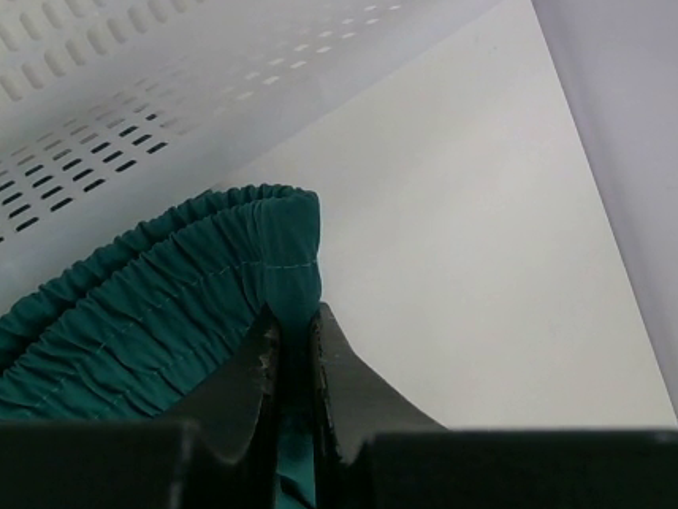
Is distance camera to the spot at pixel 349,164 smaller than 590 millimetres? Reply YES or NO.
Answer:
YES
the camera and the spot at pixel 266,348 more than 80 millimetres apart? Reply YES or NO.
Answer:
YES
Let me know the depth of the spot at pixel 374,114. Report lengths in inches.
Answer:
approximately 12.6 inches
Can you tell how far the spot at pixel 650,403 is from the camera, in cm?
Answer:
approximately 46.7 centimetres
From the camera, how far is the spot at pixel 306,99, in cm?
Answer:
approximately 19.8 centimetres
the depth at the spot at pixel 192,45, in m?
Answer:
approximately 0.267 metres
